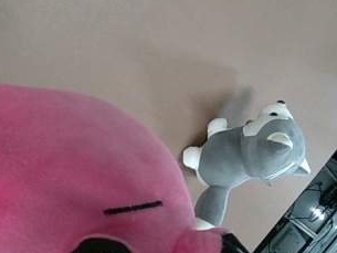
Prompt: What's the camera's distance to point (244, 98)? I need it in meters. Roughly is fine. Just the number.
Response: 0.81

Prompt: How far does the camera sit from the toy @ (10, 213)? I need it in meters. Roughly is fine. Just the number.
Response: 0.18

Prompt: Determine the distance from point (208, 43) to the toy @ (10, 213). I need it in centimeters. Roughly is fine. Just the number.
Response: 55

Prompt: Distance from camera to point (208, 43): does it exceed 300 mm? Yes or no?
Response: yes

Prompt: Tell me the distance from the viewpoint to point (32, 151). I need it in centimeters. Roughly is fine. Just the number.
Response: 19

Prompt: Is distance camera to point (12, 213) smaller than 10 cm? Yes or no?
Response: no

